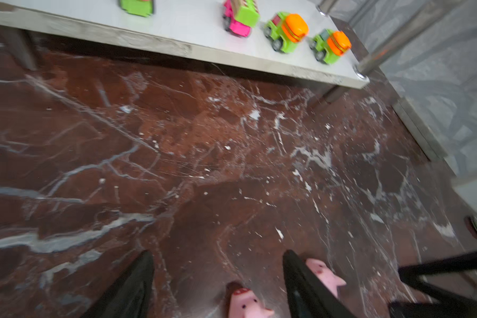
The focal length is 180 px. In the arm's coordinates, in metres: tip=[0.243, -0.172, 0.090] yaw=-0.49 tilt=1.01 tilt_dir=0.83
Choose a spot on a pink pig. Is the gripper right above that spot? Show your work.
Pink pig: at (247, 308)
Where the gripper would land: (185, 263)
Error right in the image ≈ 0.048 m
Error up in the image ≈ -0.030 m
Image right, in the arm's axes = (cos(yaw), sin(yaw)) = (cos(-0.49), sin(-0.49)) = (0.882, -0.471)
Image up, in the arm's axes = (-sin(yaw), cos(yaw)) = (0.471, 0.882)
Move = error right × image right + error up × image up = 0.048 × (0.882, -0.471) + (-0.030) × (0.471, 0.882) = (0.028, -0.049) m
New position = tip + move = (0.243, -0.172) + (0.028, -0.049) = (0.271, -0.221) m
Length of the move = √(0.028² + (-0.049)²) = 0.056 m
Lined up (within 0.02 m)? 0.056 ≥ 0.02, so no
